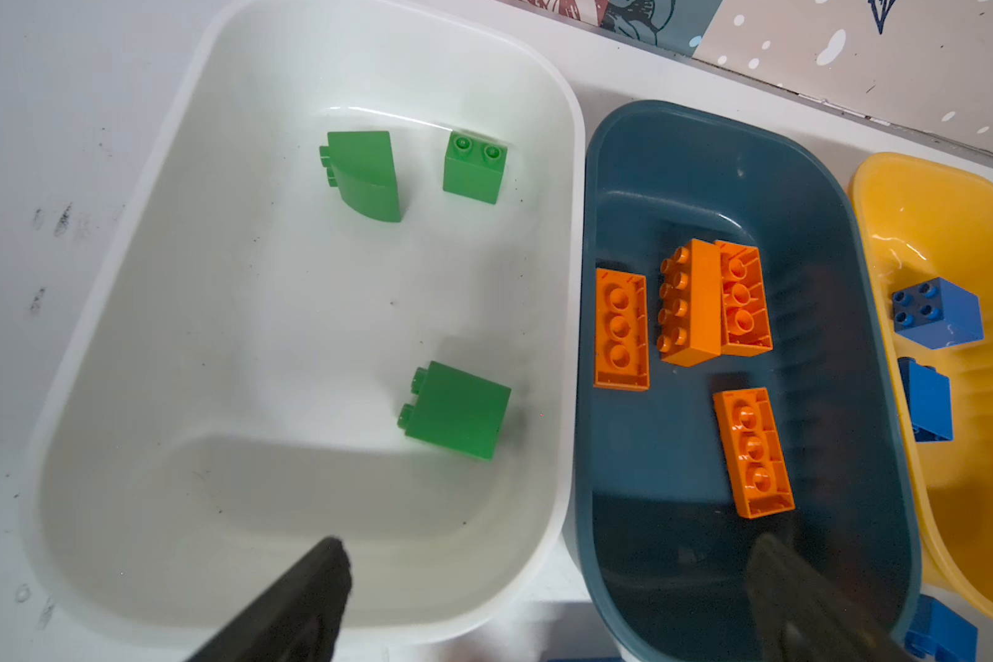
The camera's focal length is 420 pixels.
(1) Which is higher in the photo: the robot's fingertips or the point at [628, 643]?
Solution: the robot's fingertips
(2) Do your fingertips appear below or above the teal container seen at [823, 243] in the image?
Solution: below
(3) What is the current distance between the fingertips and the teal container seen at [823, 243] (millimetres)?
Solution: 247 mm
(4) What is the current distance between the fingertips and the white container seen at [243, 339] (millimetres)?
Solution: 178 mm
